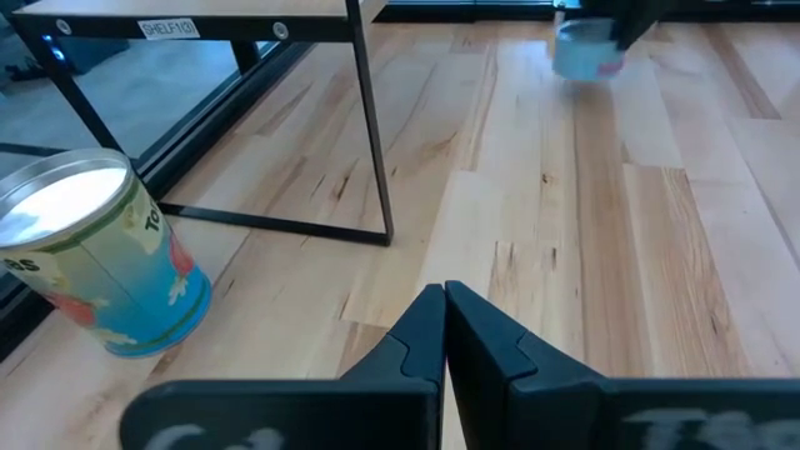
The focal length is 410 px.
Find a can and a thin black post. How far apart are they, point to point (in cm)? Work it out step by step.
Can: at (93, 249), depth ≈ 17.6 cm
Thin black post: at (356, 44), depth ≈ 18.0 cm
Difference in the image plane ≈ 14.7 cm
Depth difference = 18.0 - 17.6 = 0.4 cm
Total distance = sqrt(difference in the image plane^2 + depth difference^2) = sqrt(14.7^2 + 0.4^2) = 14.7 cm
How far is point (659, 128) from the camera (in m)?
0.341
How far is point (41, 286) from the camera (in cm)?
18.0
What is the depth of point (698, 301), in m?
0.227
